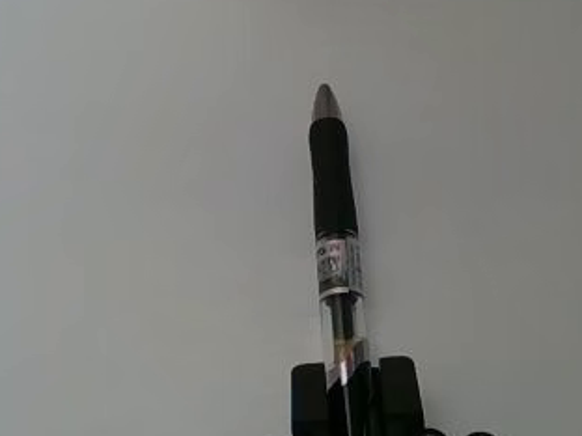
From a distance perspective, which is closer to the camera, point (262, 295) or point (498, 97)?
point (262, 295)

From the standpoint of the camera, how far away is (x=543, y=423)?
185 mm

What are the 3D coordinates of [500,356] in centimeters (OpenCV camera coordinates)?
(5.5, 3.6, 19.5)

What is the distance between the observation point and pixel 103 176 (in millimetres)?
240

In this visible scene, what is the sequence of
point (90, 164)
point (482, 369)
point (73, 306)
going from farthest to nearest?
point (90, 164), point (73, 306), point (482, 369)

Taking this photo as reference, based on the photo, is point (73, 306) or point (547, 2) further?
point (547, 2)

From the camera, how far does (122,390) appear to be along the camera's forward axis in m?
0.204

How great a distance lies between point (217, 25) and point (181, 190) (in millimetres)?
72

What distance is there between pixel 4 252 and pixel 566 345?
0.540 ft

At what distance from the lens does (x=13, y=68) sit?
0.268m

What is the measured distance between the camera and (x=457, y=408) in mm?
190

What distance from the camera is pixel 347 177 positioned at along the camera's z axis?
0.215m

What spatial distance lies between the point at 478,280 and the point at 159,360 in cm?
9.1

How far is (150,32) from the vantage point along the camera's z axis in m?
0.270

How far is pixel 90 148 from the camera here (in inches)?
9.70

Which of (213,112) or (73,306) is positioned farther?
(213,112)

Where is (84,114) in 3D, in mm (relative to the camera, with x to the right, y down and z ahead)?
(-71, -36, 253)

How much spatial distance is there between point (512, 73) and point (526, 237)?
0.062 metres

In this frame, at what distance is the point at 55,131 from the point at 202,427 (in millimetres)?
114

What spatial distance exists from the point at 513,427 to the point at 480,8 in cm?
14.6

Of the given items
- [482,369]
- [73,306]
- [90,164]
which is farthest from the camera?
[90,164]

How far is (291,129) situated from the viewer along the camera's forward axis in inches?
9.49

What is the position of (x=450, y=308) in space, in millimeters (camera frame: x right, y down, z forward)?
(44, 24, 203)
